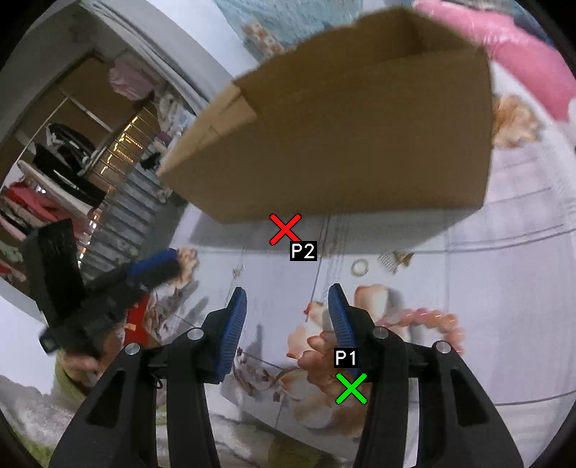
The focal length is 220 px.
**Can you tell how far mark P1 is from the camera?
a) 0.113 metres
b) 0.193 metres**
a)

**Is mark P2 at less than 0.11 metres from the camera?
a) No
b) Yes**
a)

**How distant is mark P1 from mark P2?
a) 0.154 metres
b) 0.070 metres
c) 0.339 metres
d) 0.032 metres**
a)

